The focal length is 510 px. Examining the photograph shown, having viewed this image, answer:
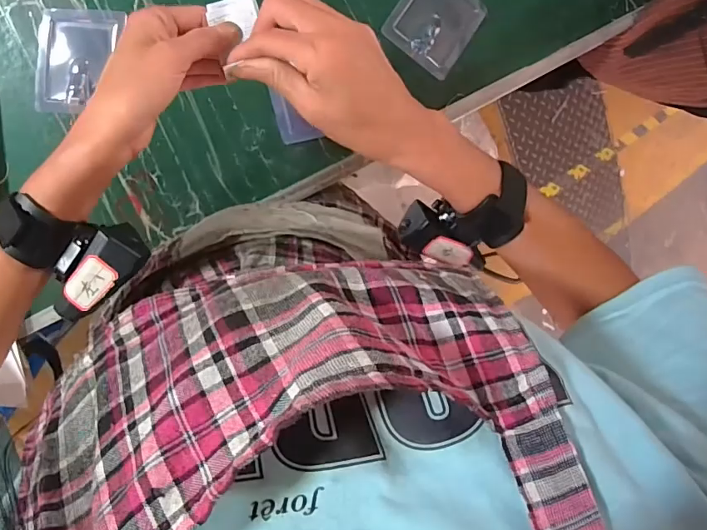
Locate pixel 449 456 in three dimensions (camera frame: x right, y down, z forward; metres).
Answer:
(0.039, 0.076, 0.190)

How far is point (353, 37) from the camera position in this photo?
281 millimetres

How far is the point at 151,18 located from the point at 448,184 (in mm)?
212

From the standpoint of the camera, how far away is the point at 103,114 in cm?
24.4

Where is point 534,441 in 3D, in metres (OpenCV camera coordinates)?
(0.073, 0.071, 0.187)

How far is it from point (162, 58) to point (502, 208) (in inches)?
8.91

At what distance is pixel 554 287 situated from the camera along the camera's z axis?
35.6 centimetres

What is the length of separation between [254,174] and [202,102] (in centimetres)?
10.0

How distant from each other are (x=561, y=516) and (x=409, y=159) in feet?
0.728

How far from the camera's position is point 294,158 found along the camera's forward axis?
56.4 cm

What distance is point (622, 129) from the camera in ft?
5.143

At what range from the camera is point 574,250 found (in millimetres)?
340

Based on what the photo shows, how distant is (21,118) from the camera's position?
45.3cm

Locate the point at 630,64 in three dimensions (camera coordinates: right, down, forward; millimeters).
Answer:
(453, -292, 684)

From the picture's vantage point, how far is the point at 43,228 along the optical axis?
0.819ft

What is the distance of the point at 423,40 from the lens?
1.786ft
